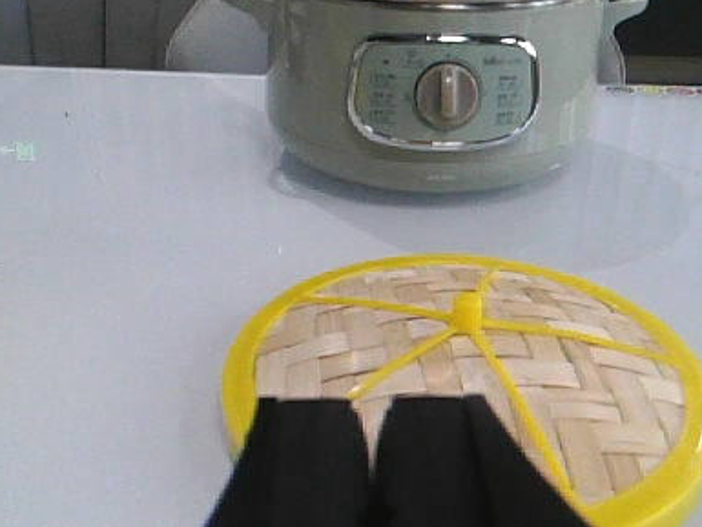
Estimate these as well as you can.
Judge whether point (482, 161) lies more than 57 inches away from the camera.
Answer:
No
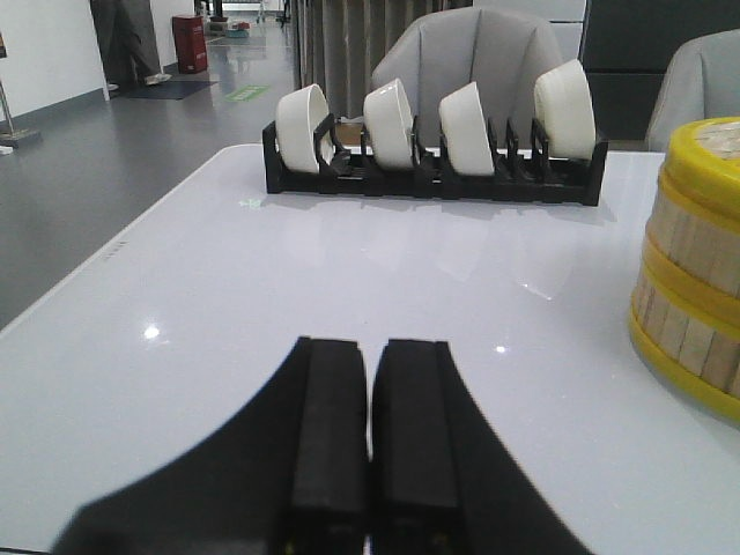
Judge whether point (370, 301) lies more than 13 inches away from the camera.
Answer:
Yes
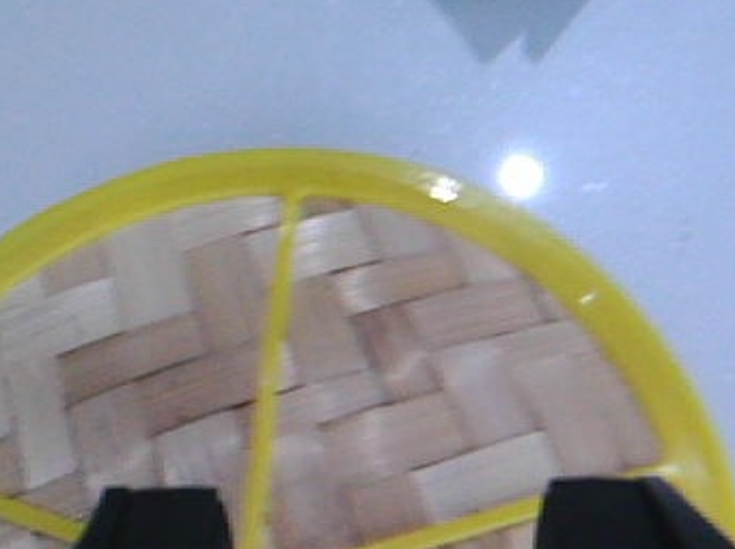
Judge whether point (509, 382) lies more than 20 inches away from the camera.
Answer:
No
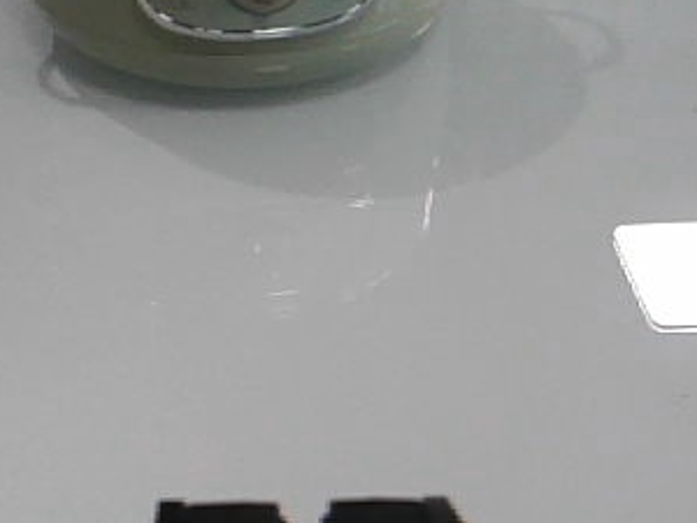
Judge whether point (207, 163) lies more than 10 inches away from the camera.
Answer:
Yes
